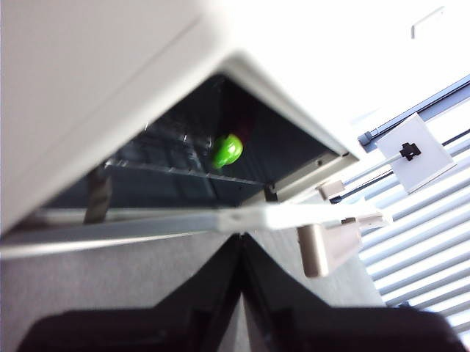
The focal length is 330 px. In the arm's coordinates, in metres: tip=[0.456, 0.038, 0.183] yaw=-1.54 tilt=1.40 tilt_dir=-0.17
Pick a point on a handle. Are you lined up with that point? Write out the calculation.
Handle: pixel (324, 246)
Going straight down, the gripper lands at: (243, 256)
Gap right in the picture ≈ 0.058 m
Gap up in the picture ≈ 0.040 m
Picture right, in the arm's axes = (cos(yaw), sin(yaw)) = (cos(-1.54), sin(-1.54)) = (0.031, -1.000)
Picture up, in the arm's axes = (-sin(yaw), cos(yaw)) = (1.000, 0.031)
Move = gap right · picture right + gap up · picture up = 0.058 · (0.031, -1.000) + 0.040 · (1.000, 0.031) = (0.042, -0.057) m
Target = tip + move = (0.456, 0.038) + (0.042, -0.057) = (0.498, -0.019) m
Distance to move = √(0.042² + (-0.057)²) = 0.071 m
Lined up (within 0.02 m)? 0.071 ≥ 0.02, so no
